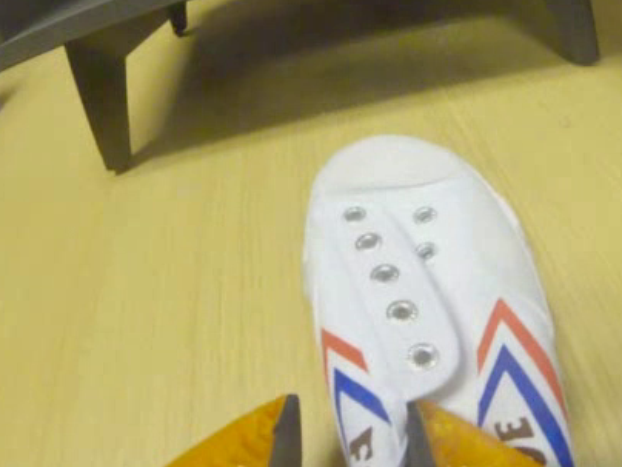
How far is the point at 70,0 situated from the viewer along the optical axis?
10.31 inches

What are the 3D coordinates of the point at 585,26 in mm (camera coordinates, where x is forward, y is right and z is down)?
(266, 175, -153)

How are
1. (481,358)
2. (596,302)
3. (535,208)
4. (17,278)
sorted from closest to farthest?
(481,358), (596,302), (535,208), (17,278)

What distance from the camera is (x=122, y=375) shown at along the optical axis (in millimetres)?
221

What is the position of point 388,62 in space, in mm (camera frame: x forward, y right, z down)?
(339, 54, -140)

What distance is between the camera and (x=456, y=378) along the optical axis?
0.144 m

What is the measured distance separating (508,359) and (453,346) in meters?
0.018

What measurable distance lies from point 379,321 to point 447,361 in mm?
27

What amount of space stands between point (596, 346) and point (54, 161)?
394 mm

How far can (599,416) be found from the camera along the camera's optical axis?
0.155 meters

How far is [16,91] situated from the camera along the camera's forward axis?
0.538 metres

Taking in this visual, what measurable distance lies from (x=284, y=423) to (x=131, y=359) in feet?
0.404

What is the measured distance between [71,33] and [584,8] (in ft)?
1.009

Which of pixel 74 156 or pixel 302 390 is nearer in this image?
pixel 302 390

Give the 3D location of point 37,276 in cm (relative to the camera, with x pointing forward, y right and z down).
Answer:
(28.0, -17.0, 3.2)

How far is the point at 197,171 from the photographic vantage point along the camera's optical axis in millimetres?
305

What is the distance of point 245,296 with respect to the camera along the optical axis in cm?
23.4

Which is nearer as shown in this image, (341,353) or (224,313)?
(341,353)

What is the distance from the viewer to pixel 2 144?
437 mm

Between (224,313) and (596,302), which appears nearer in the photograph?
(596,302)

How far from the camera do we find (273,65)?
0.372 meters

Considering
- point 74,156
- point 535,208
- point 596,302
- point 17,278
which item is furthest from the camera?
point 74,156

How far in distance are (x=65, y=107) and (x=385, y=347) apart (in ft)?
1.413
